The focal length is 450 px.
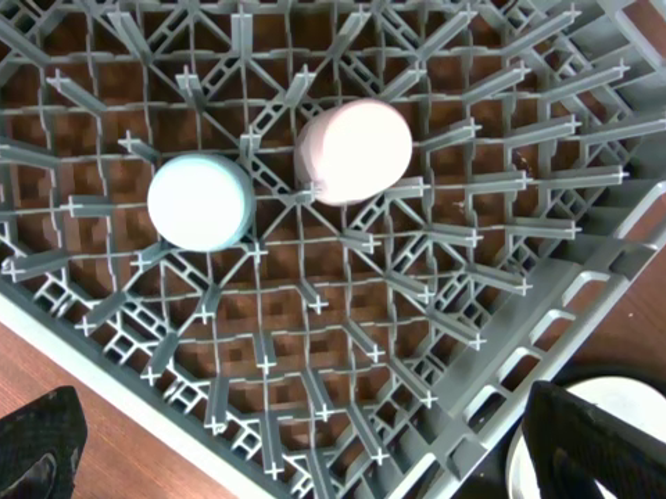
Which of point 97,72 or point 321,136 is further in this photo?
point 97,72

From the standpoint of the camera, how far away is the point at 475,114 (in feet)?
1.314

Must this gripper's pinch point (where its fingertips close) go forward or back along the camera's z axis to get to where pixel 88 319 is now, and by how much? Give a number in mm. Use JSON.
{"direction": "forward", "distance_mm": 197}

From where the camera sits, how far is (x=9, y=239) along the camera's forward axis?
32.3cm

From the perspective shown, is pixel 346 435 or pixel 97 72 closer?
pixel 97 72

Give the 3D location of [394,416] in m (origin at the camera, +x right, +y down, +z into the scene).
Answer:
(0.054, 0.149, 0.405)

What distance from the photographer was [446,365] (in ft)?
1.344

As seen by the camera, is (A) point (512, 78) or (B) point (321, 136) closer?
(B) point (321, 136)

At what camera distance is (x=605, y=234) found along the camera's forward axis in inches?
15.09

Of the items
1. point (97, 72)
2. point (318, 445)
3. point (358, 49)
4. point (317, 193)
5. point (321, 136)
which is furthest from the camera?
point (318, 445)

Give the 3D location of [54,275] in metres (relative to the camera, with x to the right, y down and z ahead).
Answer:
(-0.215, 0.020, 0.335)

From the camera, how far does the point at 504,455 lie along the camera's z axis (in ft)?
1.437

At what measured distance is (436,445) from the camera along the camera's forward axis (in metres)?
0.357

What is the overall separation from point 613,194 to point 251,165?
12.68 inches

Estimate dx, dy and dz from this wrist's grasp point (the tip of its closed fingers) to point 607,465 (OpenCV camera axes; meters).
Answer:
(0.050, 0.000, -0.022)

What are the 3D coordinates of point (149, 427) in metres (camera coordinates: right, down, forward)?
(-0.145, 0.141, 0.346)

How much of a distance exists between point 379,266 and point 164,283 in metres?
0.179

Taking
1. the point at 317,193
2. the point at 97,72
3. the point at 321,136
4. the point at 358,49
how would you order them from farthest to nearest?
1. the point at 358,49
2. the point at 97,72
3. the point at 317,193
4. the point at 321,136

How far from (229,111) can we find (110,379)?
230 mm

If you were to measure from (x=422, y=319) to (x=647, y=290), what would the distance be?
0.241 m

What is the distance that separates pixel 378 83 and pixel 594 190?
0.222 meters

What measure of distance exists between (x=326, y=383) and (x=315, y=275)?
9.7cm

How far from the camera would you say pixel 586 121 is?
1.381 feet

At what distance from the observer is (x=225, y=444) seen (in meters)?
0.375

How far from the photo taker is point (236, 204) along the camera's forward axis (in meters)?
0.268

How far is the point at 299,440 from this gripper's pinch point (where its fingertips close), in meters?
0.335

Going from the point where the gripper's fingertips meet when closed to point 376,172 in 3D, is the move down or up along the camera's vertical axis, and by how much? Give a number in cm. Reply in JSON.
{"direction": "up", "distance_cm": 8.2}
